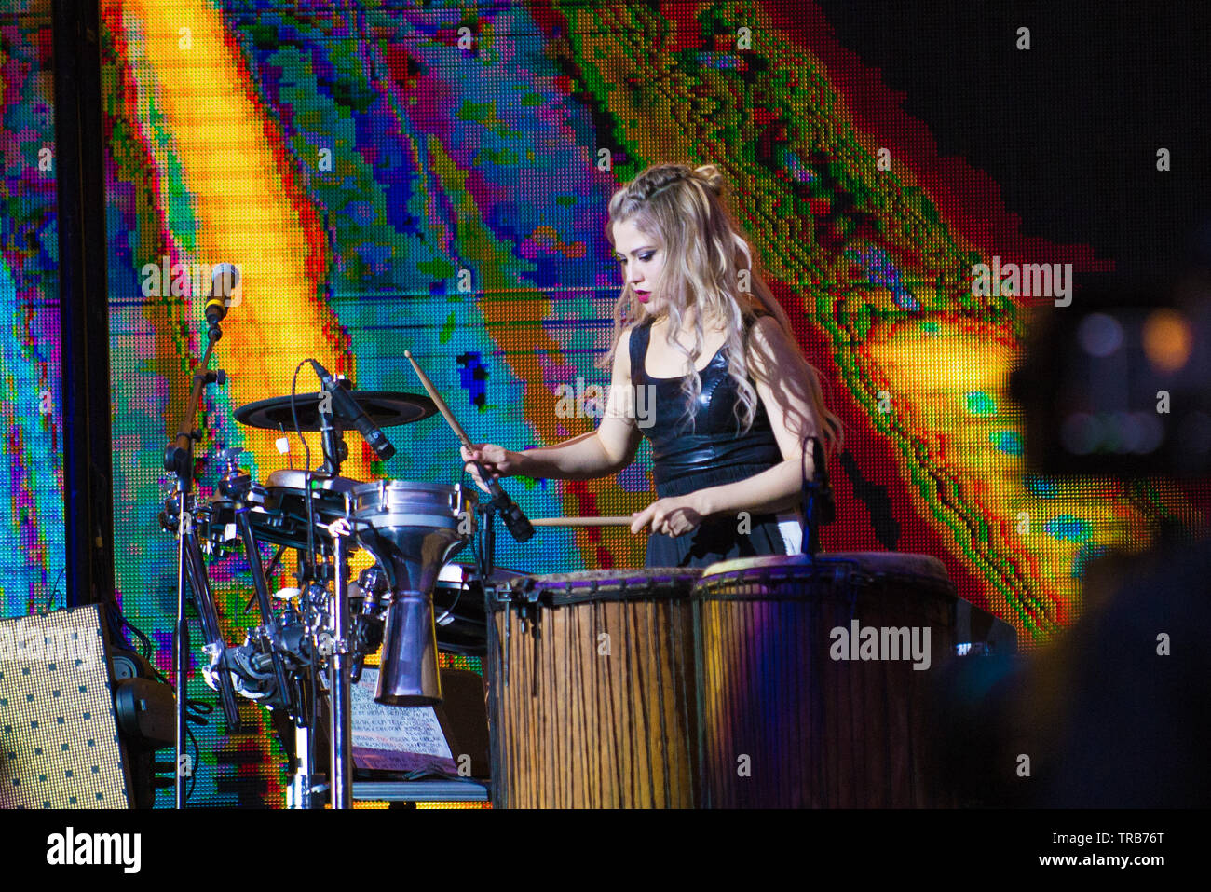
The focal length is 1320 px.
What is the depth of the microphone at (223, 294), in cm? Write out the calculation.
Edges: (226, 262), (215, 324)
Physical size across the line of sight ≈ 15.9 cm
Size in the image = √((226 − 215)² + (324 − 262)²) = 63 px
Depth = focal length × physical size / size in the image = 1320 × 15.9 / 63 = 333.1 cm
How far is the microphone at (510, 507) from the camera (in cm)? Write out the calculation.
Edges: (487, 480), (529, 539)
Physical size across the line of sight ≈ 14.9 cm
Size in the image = √((529 − 487)² + (539 − 480)²) = 72 px
Depth = focal length × physical size / size in the image = 1320 × 14.9 / 72 = 273.2 cm
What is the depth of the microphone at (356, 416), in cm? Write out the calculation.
Edges: (308, 359), (390, 458)
Physical size across the line of sight ≈ 28.0 cm
Size in the image = √((390 − 308)² + (458 − 359)²) = 129 px
Depth = focal length × physical size / size in the image = 1320 × 28.0 / 129 = 286.5 cm
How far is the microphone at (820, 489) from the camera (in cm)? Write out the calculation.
Edges: (813, 436), (813, 555)
Physical size across the line of sight ≈ 21.6 cm
Size in the image = 555 − 436 = 119 px
Depth = focal length × physical size / size in the image = 1320 × 21.6 / 119 = 239.6 cm
